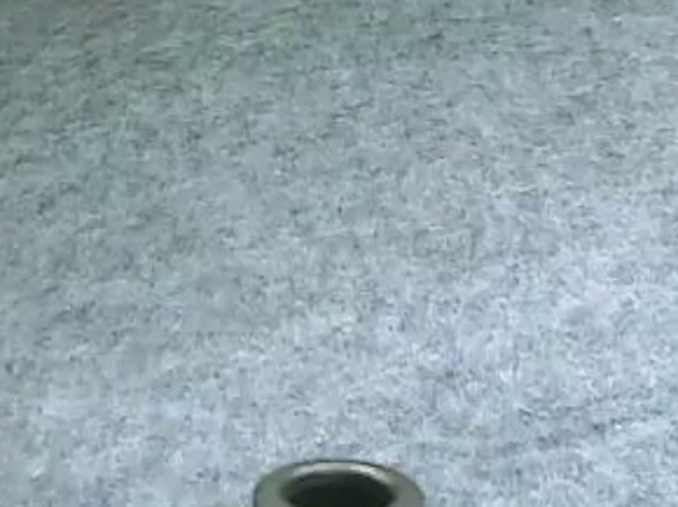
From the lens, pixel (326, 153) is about 28.9 centimetres away.
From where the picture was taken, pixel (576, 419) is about 22.7 centimetres away.
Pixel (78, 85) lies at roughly 32.1 centimetres from the camera.
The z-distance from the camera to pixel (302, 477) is 12.1 centimetres.
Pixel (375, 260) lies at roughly 26.2 centimetres from the camera.
